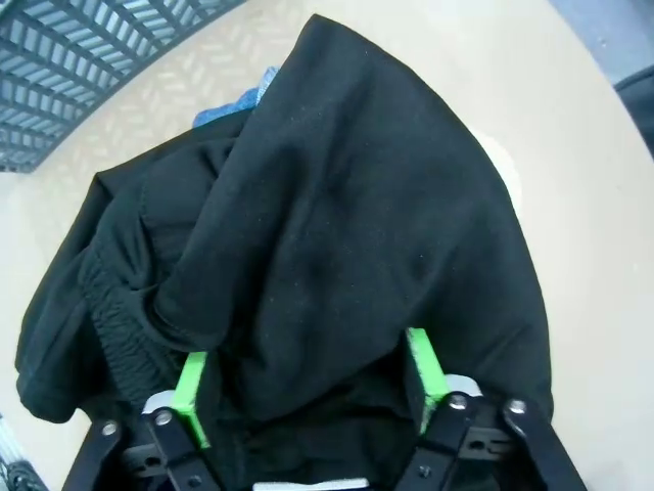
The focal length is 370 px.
Estimate the real-world distance between pixel <526, 157> and pixel <194, 296>. Reply in plain English.
The real-world distance between pixel <526, 157> and pixel <194, 296> is approximately 19.6 centimetres.

Estimate the real-world distance between pixel <540, 277> and pixel <179, 35>. Reply in plain English.
The real-world distance between pixel <540, 277> and pixel <179, 35> is approximately 27.7 centimetres.

Estimate the real-world distance between pixel <345, 14> and pixel <535, 466>. Reply in plain English.
The real-world distance between pixel <345, 14> and pixel <535, 466> is approximately 24.6 centimetres.

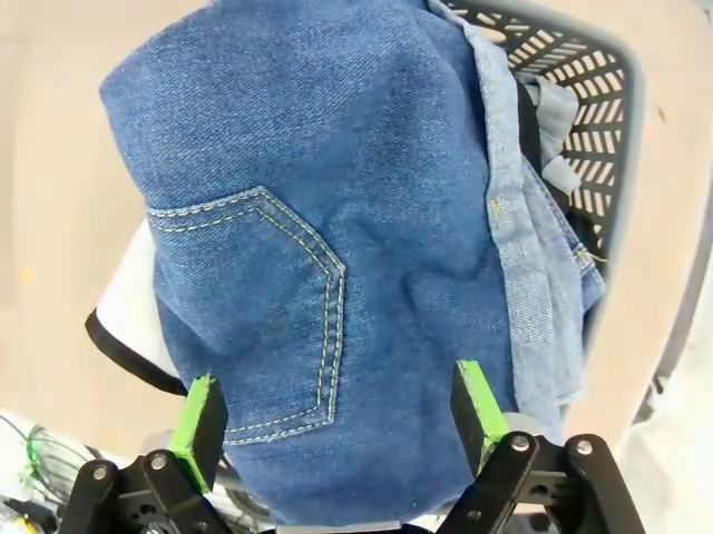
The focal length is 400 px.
Estimate the real-world distance between pixel <642, 247> and pixel <349, 473>. Reply in plain English.
The real-world distance between pixel <642, 247> and pixel <349, 473> is approximately 32.2 centimetres.

Estimate the real-world distance between pixel <449, 356> and pixel <672, 185>. Reply in plain English.
The real-world distance between pixel <449, 356> and pixel <672, 185> is approximately 31.4 centimetres.

Estimate the real-world distance between pixel <637, 49> and pixel <657, 504>. Reply in plain English.
The real-world distance between pixel <637, 49> and pixel <657, 504> is approximately 154.4 centimetres.

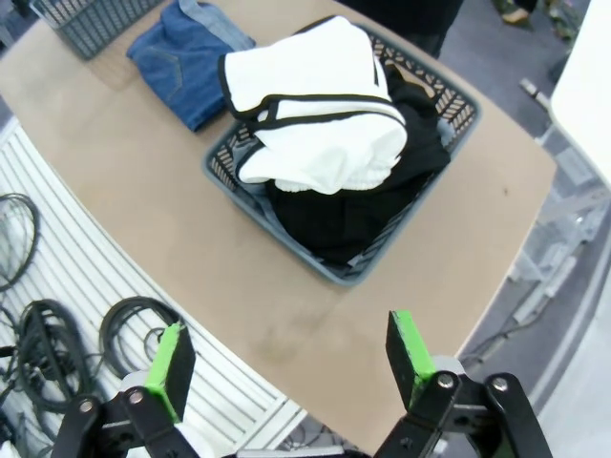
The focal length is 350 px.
Estimate the real-world distance between pixel <397, 17> and pixel <515, 207>. Reply in plain English.
The real-world distance between pixel <397, 17> and pixel <515, 207> is approximately 49.4 centimetres.

Estimate the real-world distance between pixel <306, 357> and pixel <51, 118>. Reply in plain English.
The real-world distance between pixel <306, 357> and pixel <51, 118> is approximately 63.7 centimetres.

Estimate the real-world distance between pixel <190, 212> and pixel <562, 332>. Reply in plain English.
The real-world distance between pixel <190, 212> and pixel <562, 332> is approximately 172.5 centimetres.

